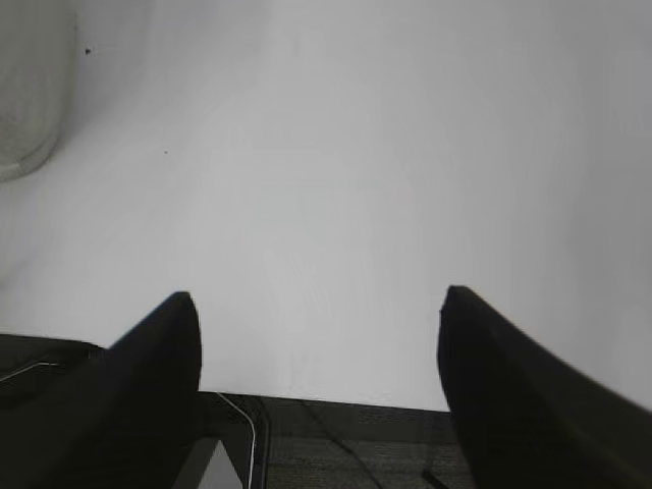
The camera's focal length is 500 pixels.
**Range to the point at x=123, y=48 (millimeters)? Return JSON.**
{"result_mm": 345}

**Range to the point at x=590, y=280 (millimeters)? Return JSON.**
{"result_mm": 345}

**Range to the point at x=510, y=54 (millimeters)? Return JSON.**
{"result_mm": 365}

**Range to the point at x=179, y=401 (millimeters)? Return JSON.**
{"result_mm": 104}

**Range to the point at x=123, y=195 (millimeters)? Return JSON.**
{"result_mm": 331}

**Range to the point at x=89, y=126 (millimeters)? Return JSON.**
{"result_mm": 336}

